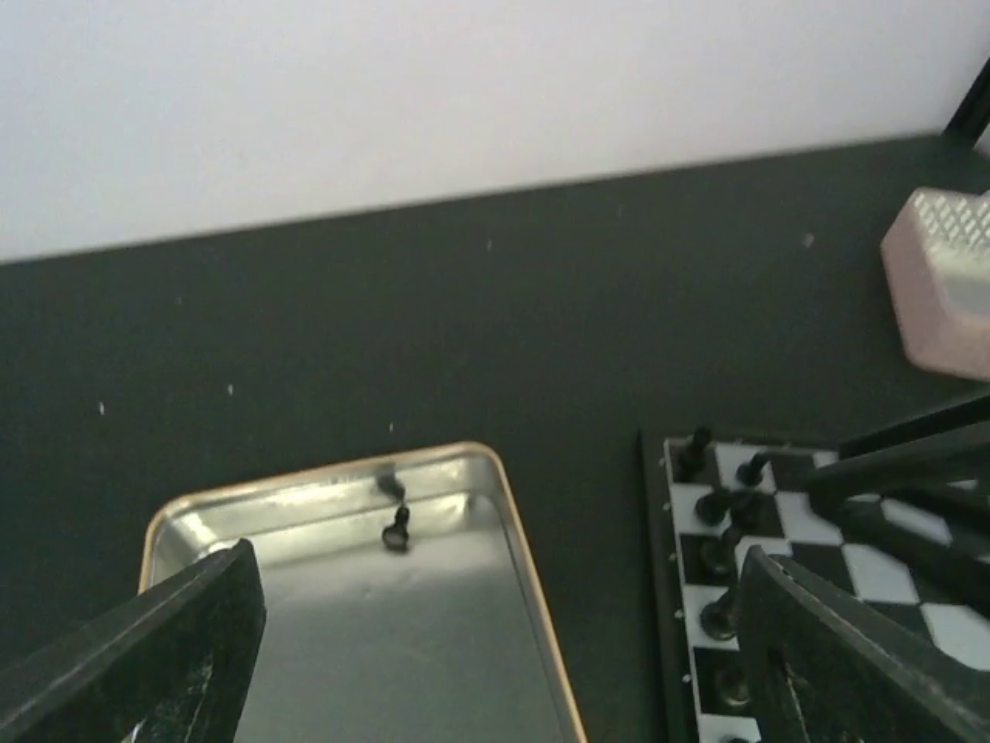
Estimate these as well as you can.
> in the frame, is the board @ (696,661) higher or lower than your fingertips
Lower
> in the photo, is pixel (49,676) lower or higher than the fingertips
Lower
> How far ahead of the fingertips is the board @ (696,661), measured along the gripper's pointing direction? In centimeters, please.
13.9
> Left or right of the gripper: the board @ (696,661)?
right
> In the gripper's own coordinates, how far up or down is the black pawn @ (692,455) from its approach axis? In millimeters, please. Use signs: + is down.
+133
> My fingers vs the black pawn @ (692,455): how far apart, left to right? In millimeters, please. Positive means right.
+115
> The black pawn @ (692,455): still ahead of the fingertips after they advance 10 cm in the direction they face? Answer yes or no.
Yes
